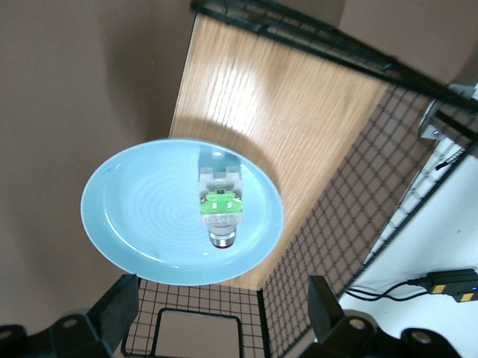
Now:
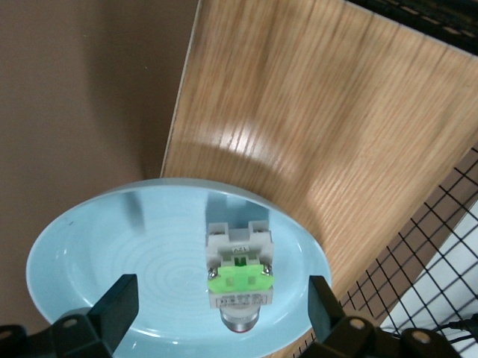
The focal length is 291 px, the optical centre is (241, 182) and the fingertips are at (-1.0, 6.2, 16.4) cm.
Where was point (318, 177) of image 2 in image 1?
[271, 138]
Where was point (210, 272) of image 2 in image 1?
[201, 199]
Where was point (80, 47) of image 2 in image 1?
[101, 47]
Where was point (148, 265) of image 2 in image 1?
[158, 202]
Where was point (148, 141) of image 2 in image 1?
[153, 120]
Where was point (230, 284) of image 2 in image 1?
[214, 207]
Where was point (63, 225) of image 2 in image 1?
[105, 171]
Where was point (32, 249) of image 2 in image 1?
[85, 188]
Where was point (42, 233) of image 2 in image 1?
[91, 177]
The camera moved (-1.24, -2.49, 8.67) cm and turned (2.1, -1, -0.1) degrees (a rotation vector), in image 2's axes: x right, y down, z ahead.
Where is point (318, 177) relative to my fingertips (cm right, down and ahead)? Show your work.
Match in image 1: (271, 138)
Lens distortion: small
With the camera's turn undone = (271, 138) rotated by (-2.1, 1, 0.1) degrees = (276, 149)
Shift in x = 276 - 318 = -42 px
Pixels from centre = 276 - 241 = 35 px
Depth = (focal length * move right - pixels from centre * move ahead) / shift = (291 * (-1.24) - 35 * 8.67) / (-42) = (-360.84 - 303.45) / (-42) = -664.29 / (-42) = 15.8 cm
Right of the camera = (x - centre x) * depth / focal length = (318 - 241) * 15.8 / 291 = 4.2 cm
Down from the camera = (y - centre y) * depth / focal length = (177 - 182) * 15.8 / 291 = -0.3 cm
Offset = (right, down, depth) - fingertips = (4.2, -0.3, 15.8) - (-1.0, 6.2, 16.4) = (5.2, -6.5, -0.6) cm
Between the fingers? no
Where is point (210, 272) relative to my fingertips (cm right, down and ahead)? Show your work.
Match in image 1: (201, 199)
Lens distortion: small
With the camera's turn undone = (201, 199) rotated by (-2.1, 1, 0.1) degrees = (206, 210)
Shift in y = 210 - 272 = -62 px
Pixels from centre = 210 - 182 = 28 px
Depth = (focal length * move down - pixels from centre * move ahead) / shift = (291 * (-2.49) - 28 * 8.67) / (-62) = (-724.59 - 242.76) / (-62) = -967.35 / (-62) = 15.6 cm
Right of the camera = (x - centre x) * depth / focal length = (210 - 241) * 15.6 / 291 = -1.7 cm
Down from the camera = (y - centre y) * depth / focal length = (272 - 182) * 15.6 / 291 = 4.8 cm
Offset = (right, down, depth) - fingertips = (-1.7, 4.8, 15.6) - (-1.0, 6.2, 16.4) = (-0.7, -1.4, -0.8) cm
Between the fingers? maybe
